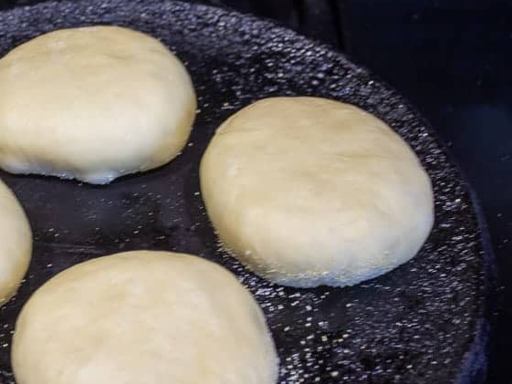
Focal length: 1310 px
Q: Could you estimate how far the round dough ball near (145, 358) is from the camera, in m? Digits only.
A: 0.431
